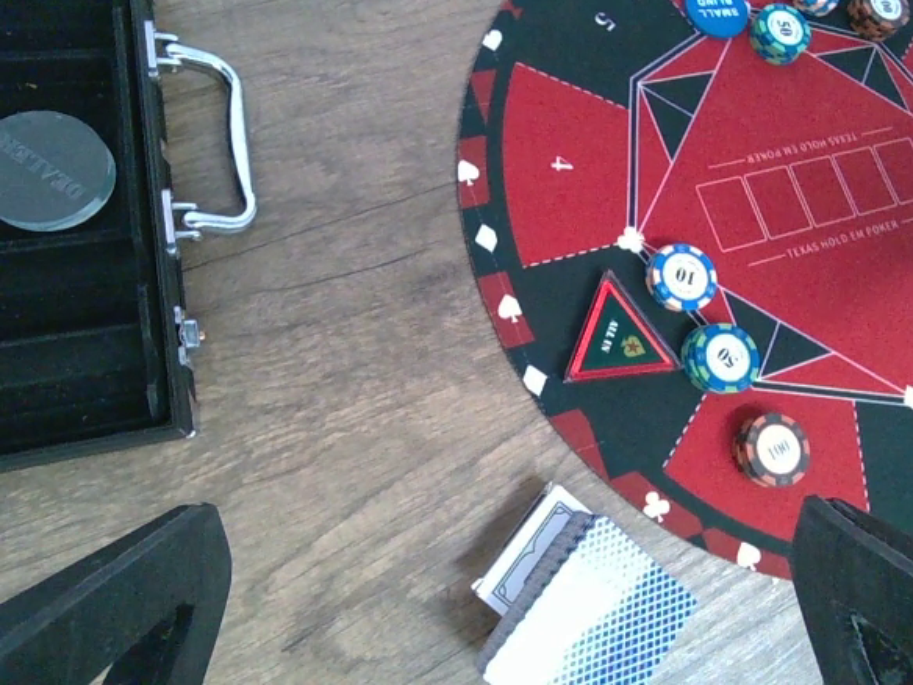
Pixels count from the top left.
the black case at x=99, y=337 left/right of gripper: left
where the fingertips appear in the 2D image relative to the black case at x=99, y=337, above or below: below
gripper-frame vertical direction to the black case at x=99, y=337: down
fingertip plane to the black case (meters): 0.176
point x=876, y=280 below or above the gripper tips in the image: above
